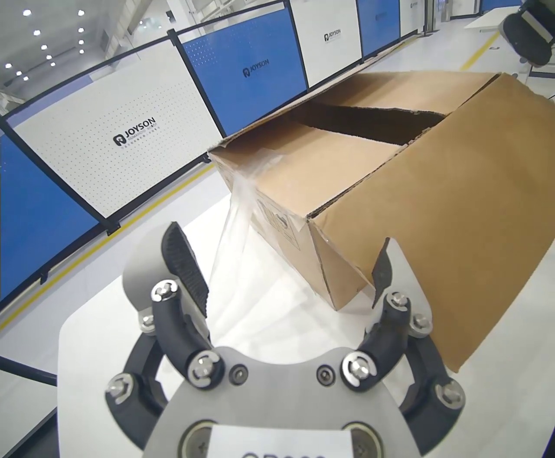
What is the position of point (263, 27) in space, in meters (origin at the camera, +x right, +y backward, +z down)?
(-0.226, -2.178, -2.248)

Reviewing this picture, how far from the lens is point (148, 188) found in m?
2.055

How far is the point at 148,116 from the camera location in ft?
5.985

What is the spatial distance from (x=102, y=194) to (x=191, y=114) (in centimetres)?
115.0

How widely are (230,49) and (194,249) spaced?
2.556 meters

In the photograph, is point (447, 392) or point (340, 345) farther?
point (340, 345)

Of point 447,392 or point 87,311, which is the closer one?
point 447,392

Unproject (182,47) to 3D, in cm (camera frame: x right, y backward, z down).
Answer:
(-92.7, -179.1, -167.4)

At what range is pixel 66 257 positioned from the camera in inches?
72.06

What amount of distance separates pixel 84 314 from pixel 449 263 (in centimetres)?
58.6

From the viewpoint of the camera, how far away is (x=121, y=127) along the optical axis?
1719mm

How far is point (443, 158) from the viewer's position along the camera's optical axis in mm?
151

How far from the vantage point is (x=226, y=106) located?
2.264 m

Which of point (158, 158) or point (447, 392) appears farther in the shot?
point (158, 158)

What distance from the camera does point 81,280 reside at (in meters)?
1.541

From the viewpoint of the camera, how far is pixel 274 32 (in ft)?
7.483

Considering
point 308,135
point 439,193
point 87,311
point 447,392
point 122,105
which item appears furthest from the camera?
point 122,105

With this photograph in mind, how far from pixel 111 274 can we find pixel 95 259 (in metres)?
0.401

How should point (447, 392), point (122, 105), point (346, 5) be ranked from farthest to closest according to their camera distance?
point (346, 5)
point (122, 105)
point (447, 392)

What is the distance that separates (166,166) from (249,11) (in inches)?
72.97

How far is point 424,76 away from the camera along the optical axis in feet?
0.788

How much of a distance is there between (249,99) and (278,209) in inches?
108.07

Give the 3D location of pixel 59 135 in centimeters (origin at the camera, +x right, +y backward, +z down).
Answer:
(-174.0, -147.0, -73.2)
